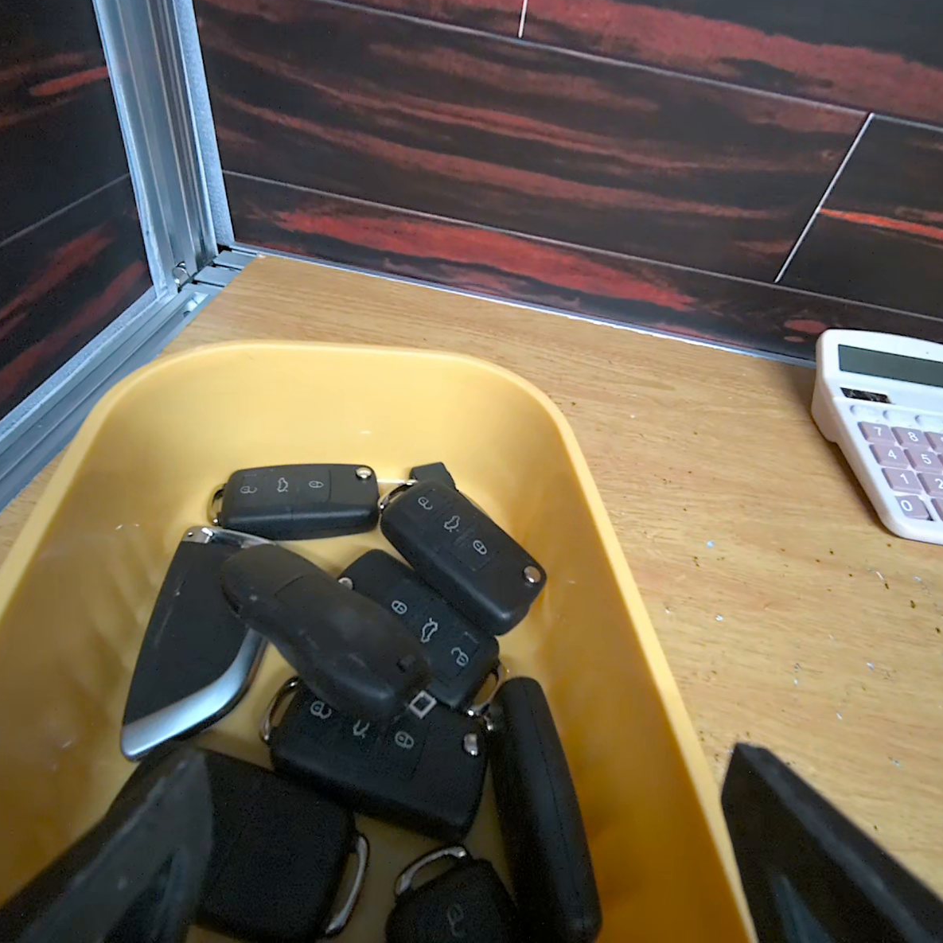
[INFO] approach-axis distance from the gripper tips to the topmost car key at pixel 324,634: 0.061 m
[INFO] the topmost car key at pixel 324,634 offset left or right of the gripper: 0.041 m left
